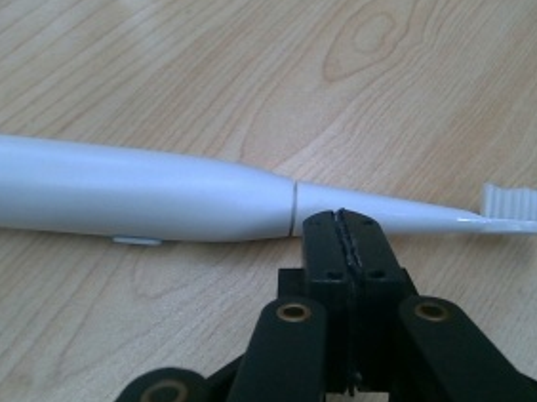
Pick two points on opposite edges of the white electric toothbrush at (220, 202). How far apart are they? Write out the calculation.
True span: about 2.2 cm
Endpoints: (217, 241), (225, 163)
Span in the image = sqrt((225 - 217)^2 + (241 - 163)^2) = 78 px
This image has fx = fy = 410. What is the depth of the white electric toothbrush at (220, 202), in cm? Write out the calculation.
Distance from the camera = focal length * true span / span in the image = 410 * 2.2 / 78 = 11.6 cm
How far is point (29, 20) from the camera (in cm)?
14.7
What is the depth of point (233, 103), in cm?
14.4
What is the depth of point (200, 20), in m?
0.156
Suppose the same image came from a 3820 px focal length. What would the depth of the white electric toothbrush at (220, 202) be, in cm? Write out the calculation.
Distance from the camera = focal length * true span / span in the image = 3820 * 2.2 / 78 = 107.7 cm
